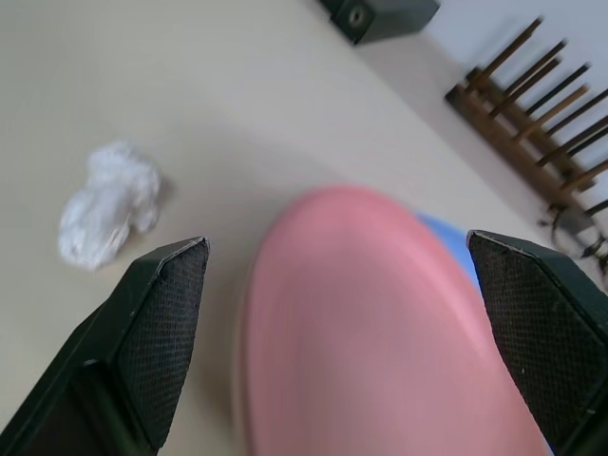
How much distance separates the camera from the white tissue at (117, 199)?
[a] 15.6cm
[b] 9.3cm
[a] 15.6cm
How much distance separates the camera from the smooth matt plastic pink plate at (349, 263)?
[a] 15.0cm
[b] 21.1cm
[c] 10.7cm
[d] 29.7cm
[b] 21.1cm
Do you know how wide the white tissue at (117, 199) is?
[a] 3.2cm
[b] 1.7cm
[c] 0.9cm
[a] 3.2cm
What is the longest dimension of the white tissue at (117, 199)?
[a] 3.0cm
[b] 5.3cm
[b] 5.3cm
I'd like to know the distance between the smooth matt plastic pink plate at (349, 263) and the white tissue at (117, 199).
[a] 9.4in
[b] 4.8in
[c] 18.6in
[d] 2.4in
[b] 4.8in
